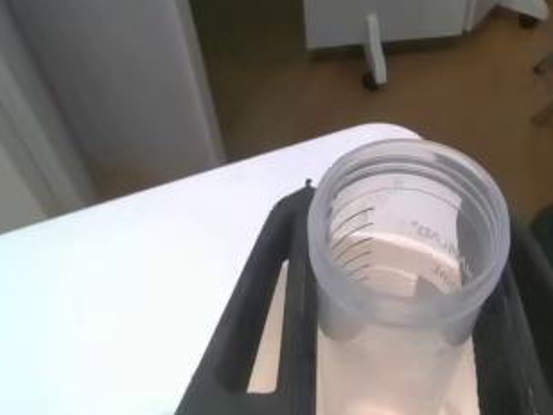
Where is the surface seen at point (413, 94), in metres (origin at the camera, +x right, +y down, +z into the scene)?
(0.327, -0.267, 1.367)

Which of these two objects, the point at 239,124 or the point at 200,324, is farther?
the point at 239,124

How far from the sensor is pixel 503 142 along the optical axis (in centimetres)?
124.4

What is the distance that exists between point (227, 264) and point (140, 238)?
44 millimetres

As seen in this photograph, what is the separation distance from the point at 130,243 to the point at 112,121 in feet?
3.02

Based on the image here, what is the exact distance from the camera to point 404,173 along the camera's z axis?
4.60 inches

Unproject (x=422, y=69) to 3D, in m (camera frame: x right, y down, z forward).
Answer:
(0.362, -0.338, 1.417)

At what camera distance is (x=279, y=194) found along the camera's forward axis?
0.933 ft

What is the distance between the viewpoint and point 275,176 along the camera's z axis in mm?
293

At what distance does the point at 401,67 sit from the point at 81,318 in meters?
1.30

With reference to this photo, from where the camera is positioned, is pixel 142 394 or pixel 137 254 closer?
pixel 142 394

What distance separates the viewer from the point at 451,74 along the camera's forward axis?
139.5 cm

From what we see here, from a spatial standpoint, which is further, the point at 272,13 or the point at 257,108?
the point at 272,13

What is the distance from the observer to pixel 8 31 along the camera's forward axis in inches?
35.19

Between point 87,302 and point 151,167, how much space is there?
99.4 cm

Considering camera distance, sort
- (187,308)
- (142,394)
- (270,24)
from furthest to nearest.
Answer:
(270,24), (187,308), (142,394)

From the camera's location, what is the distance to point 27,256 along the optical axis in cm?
27.6

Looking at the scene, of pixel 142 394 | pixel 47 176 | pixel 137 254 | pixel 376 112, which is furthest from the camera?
pixel 376 112

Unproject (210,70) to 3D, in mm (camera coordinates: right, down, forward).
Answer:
(-154, -332, 1472)

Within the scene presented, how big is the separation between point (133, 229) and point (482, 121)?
3.819ft

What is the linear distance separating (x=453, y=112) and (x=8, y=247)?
1.19 m

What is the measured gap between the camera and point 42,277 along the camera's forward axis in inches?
10.56

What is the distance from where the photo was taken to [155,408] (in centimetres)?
22.4
